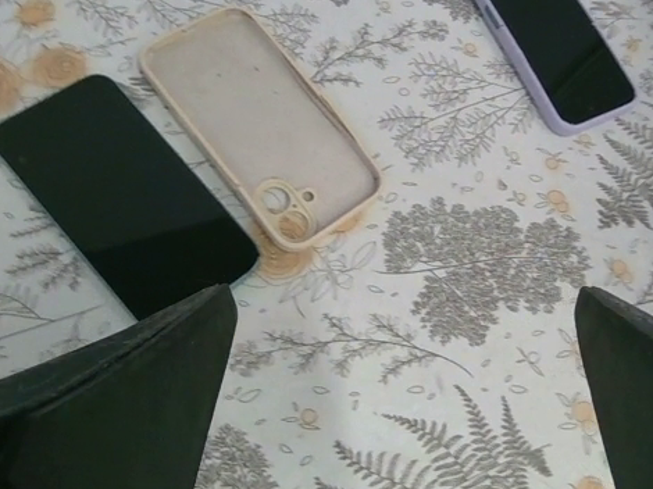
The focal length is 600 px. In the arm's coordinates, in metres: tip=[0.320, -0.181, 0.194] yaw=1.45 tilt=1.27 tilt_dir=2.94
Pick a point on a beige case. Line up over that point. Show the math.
Beige case: at (286, 153)
Going straight down, the gripper lands at: (315, 387)
Offset right in the image ≈ -0.025 m
Offset up in the image ≈ 0.130 m
Image right, in the arm's axes = (cos(yaw), sin(yaw)) = (cos(1.45), sin(1.45)) = (0.121, 0.993)
Image up, in the arm's axes = (-sin(yaw), cos(yaw)) = (-0.993, 0.121)
Move = offset right · image right + offset up · image up = -0.025 · (0.121, 0.993) + 0.130 · (-0.993, 0.121) = (-0.132, -0.009) m
Target = tip + move = (0.320, -0.181) + (-0.132, -0.009) = (0.188, -0.190) m
Length of the move = √((-0.132)² + (-0.009)²) = 0.132 m
Already lined up (within 0.02 m)? 0.132 ≥ 0.02, so no
